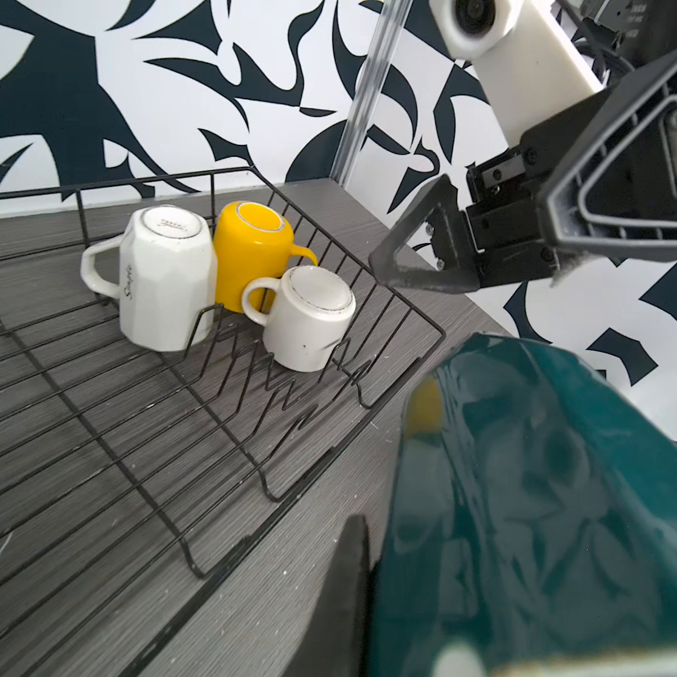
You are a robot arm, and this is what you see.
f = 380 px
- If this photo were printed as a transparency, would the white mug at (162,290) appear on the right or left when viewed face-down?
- right
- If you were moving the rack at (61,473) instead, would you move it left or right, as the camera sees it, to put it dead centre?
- right
